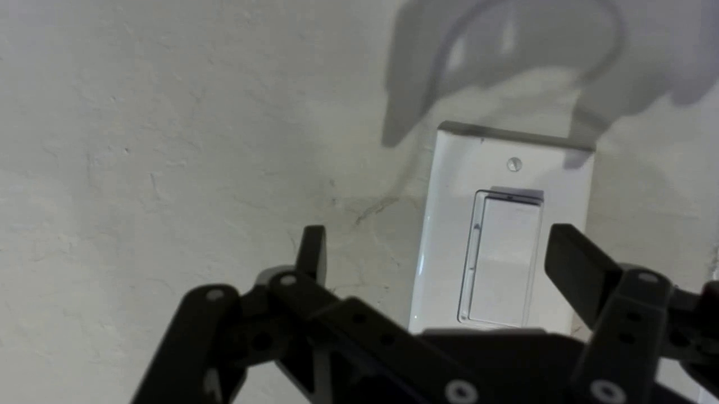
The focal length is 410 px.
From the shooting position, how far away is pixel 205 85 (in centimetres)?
22.0

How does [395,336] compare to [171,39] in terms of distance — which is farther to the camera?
[171,39]

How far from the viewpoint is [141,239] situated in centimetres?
22.1

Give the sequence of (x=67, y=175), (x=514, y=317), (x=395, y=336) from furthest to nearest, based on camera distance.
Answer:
(x=67, y=175), (x=514, y=317), (x=395, y=336)

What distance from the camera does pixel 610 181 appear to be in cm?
21.1

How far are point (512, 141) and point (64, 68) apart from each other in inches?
9.51

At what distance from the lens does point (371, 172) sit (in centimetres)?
21.6

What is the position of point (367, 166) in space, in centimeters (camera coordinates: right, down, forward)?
(0.3, -1.9, 21.6)

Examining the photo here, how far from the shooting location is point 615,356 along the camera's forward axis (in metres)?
0.079

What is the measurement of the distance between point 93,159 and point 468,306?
21.2 cm

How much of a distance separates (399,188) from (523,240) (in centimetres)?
6.7

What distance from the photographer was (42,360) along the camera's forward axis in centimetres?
22.2

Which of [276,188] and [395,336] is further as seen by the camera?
[276,188]

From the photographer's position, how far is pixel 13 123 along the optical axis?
0.735 ft

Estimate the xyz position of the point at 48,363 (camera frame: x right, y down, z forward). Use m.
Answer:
(-0.169, 0.087, 0.222)

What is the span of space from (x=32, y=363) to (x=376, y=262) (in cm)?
19.3

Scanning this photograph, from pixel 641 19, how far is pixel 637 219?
103mm

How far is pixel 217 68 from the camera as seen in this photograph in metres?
0.220

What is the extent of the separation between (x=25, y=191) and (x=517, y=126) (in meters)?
0.265

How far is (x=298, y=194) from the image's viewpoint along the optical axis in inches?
8.56

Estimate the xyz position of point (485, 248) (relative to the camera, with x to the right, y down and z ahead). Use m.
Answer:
(0.061, 0.022, 0.204)

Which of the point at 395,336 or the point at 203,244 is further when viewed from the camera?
the point at 203,244

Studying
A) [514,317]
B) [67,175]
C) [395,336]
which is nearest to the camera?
[395,336]
